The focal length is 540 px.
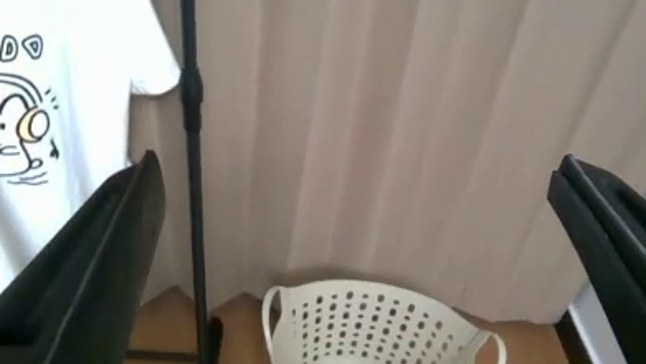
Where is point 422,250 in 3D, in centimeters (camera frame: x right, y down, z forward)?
(26.3, 18.3, 141.9)

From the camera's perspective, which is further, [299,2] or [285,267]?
[285,267]

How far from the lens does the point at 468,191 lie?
129.6 cm

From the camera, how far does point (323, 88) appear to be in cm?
108.5

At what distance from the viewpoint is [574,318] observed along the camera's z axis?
144.1cm

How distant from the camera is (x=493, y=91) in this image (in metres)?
1.13

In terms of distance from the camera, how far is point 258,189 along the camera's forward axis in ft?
4.05

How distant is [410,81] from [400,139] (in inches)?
5.53

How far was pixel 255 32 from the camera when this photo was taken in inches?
39.42

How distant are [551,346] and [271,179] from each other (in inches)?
36.35

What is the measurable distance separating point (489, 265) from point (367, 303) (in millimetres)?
418

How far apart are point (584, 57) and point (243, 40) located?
689 mm

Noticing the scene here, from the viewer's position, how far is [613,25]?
1055 millimetres

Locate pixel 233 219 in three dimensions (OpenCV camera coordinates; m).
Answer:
(-0.218, 0.090, 1.288)

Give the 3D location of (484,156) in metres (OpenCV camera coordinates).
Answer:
(0.372, -0.059, 1.230)

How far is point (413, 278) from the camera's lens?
4.898ft

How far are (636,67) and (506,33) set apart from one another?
313mm

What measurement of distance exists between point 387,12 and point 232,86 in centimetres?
33.2

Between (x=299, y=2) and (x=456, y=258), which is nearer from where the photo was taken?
(x=299, y=2)

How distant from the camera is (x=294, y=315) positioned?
119.0cm
